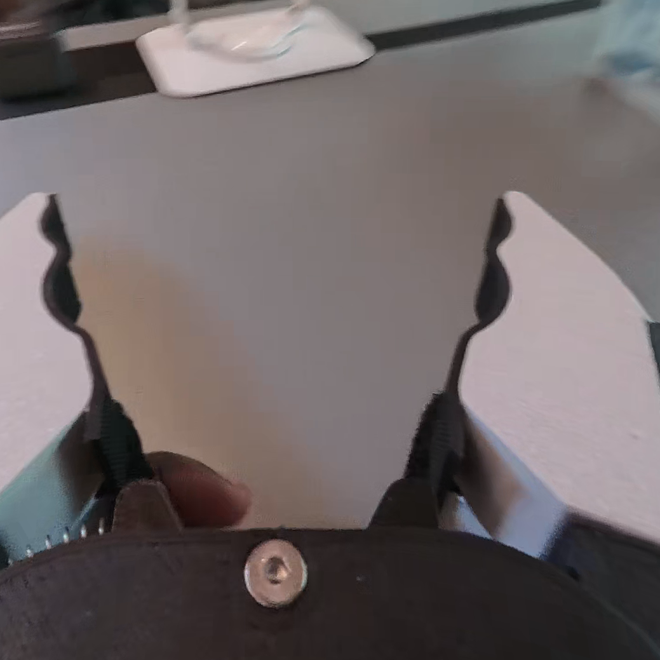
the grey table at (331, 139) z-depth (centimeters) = 41.5
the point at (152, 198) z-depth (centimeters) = 35.9
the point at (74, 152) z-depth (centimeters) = 38.5
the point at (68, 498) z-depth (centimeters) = 7.1
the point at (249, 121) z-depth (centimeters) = 42.4
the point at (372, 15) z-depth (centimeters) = 57.5
